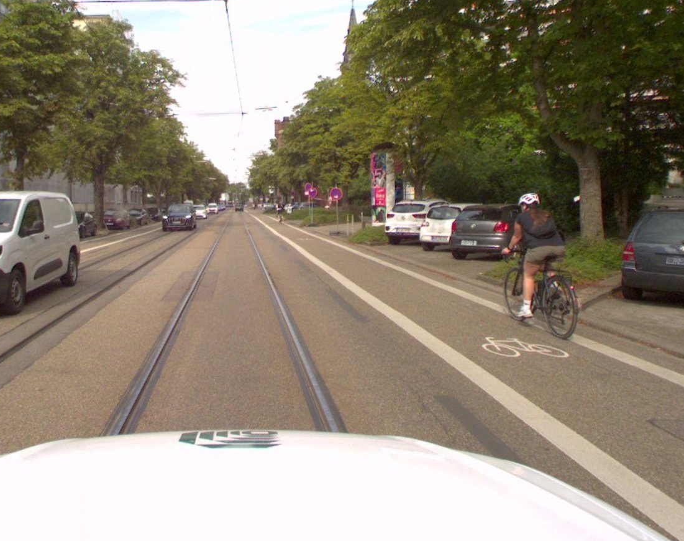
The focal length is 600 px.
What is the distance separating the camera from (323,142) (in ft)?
137

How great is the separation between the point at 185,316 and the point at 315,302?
86.4 inches

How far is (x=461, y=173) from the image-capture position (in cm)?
3330

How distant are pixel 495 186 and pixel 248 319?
76.6 ft

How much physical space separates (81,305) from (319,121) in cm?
3596

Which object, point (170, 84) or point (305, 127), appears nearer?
point (170, 84)

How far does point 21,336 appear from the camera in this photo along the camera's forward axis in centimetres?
663

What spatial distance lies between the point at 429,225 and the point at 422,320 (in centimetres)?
1155

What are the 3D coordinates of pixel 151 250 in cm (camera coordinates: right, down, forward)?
(-667, -65, 2006)

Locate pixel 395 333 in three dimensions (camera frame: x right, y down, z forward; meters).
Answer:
(0.53, 0.70, 7.38)

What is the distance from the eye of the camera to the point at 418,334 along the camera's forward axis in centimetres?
731

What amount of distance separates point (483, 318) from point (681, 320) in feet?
7.88

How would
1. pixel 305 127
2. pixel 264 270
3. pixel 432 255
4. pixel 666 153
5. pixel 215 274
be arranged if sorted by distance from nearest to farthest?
1. pixel 215 274
2. pixel 264 270
3. pixel 432 255
4. pixel 666 153
5. pixel 305 127

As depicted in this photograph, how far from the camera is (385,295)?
10556 millimetres

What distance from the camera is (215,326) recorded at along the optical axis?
7535 millimetres

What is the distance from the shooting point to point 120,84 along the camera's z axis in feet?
111

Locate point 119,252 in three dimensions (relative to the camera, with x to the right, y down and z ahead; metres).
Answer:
(-7.39, -0.52, 18.87)

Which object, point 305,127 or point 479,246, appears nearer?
point 479,246

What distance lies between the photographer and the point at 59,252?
32.3 ft

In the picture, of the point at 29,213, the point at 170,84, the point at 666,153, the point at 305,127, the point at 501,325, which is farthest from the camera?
the point at 305,127

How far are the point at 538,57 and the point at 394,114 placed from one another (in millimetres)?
12097

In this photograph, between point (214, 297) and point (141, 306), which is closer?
point (141, 306)

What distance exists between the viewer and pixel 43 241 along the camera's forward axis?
917cm
